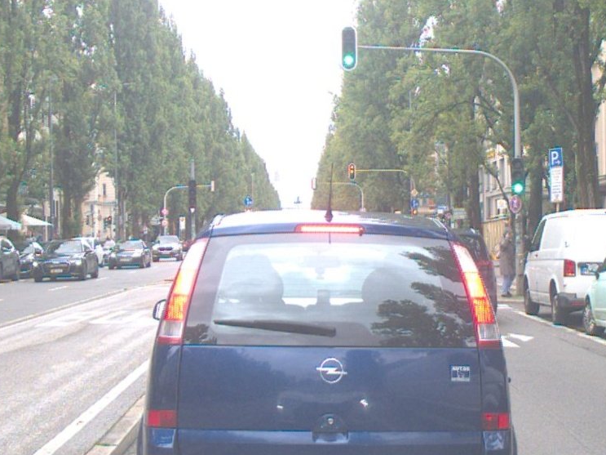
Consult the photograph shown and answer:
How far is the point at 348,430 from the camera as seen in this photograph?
5257mm

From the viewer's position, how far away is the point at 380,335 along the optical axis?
538cm

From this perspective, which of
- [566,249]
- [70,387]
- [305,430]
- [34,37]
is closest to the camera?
[305,430]

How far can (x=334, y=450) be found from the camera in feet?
17.3

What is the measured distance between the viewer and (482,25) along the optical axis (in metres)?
52.0

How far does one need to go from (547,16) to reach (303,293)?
4896 centimetres

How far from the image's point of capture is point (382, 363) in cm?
532

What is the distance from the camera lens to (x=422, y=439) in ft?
17.4

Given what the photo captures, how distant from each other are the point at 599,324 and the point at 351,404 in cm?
1592

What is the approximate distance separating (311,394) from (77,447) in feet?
13.2

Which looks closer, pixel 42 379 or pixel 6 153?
pixel 42 379

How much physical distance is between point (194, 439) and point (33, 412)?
565 cm

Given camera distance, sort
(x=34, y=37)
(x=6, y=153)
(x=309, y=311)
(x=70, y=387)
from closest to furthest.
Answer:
(x=309, y=311)
(x=70, y=387)
(x=6, y=153)
(x=34, y=37)

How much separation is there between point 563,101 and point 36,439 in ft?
123

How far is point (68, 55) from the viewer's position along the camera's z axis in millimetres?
76450

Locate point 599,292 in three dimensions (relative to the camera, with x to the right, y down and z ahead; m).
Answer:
(4.56, 0.94, 20.12)

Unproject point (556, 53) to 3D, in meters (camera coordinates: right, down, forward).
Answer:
(8.67, -5.66, 44.88)

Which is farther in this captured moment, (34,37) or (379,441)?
(34,37)

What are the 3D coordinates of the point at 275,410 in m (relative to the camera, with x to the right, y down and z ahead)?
(-0.11, 0.70, 5.29)

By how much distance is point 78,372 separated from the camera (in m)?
13.7

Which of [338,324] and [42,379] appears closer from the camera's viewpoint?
[338,324]

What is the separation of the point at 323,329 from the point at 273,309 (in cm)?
28

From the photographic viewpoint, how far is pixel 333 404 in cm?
530
